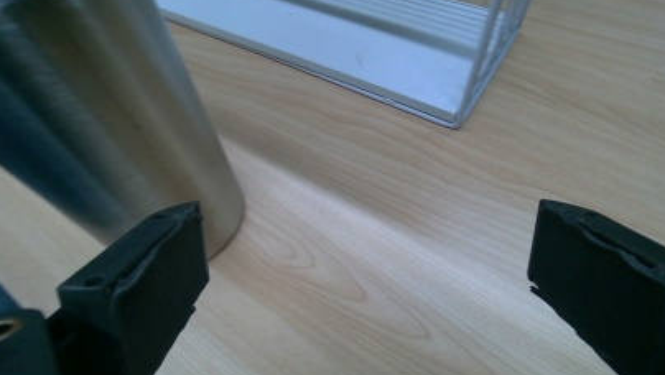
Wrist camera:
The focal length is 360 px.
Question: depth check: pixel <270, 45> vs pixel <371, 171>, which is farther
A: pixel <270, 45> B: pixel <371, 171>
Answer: A

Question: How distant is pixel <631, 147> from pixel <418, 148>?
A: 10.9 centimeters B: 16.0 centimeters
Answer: B

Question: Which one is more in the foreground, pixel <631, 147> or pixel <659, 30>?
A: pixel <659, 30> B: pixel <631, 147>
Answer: B

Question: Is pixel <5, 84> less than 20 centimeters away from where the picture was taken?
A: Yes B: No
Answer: A

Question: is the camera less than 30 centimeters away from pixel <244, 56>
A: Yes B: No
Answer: B

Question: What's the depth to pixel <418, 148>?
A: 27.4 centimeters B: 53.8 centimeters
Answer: A

